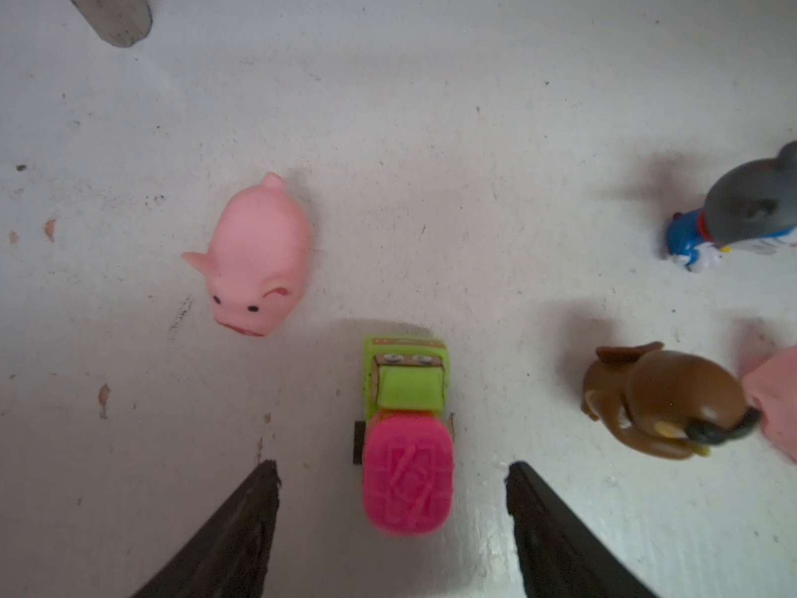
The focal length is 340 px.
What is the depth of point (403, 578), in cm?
11.3
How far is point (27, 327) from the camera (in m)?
0.117
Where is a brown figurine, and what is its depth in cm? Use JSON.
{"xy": [666, 399], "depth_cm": 9.3}
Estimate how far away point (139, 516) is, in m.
0.110
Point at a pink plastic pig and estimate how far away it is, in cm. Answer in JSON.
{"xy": [251, 264], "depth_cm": 10.3}
